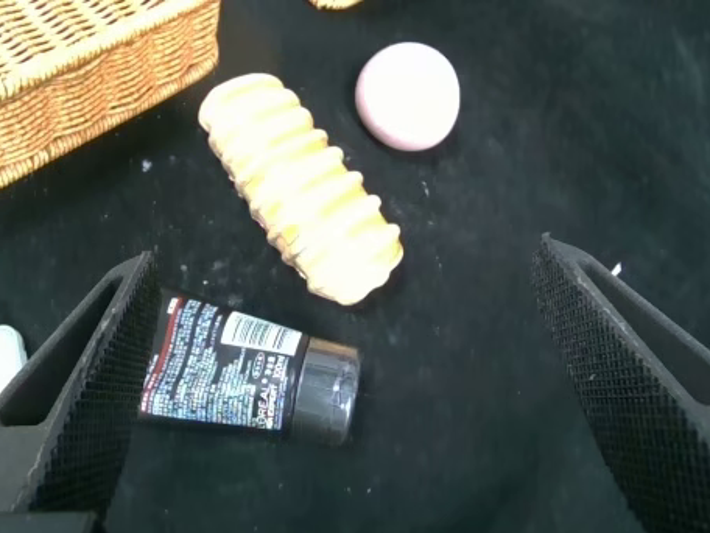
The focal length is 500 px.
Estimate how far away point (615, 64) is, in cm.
42.4
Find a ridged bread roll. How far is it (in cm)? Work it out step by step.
Pixel: (330, 232)
Edge pixels: (219, 86), (376, 286)
Apparent size = sqrt((376 - 219)^2 + (286 - 86)^2) = 254 px
Physical size ≈ 14.2 cm
Distance = focal length * physical size / apparent size = 500 * 14.2 / 254 = 28.0 cm
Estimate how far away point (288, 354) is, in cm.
23.0
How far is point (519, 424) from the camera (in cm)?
29.3
